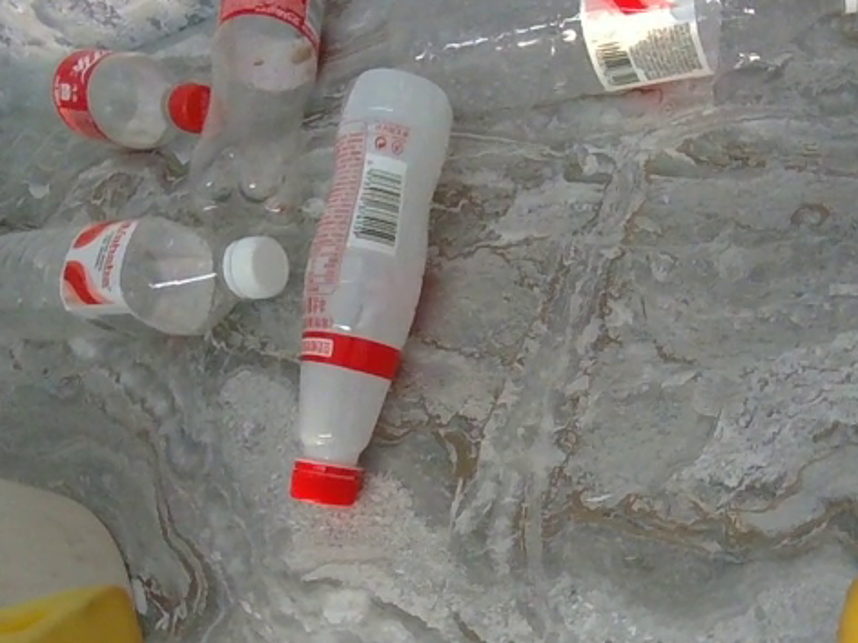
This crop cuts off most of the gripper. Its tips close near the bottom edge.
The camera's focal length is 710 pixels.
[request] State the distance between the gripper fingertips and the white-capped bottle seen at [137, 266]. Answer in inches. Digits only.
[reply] 13.4
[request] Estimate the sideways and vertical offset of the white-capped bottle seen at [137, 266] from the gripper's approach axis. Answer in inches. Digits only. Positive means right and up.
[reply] [-7.1, -1.8]
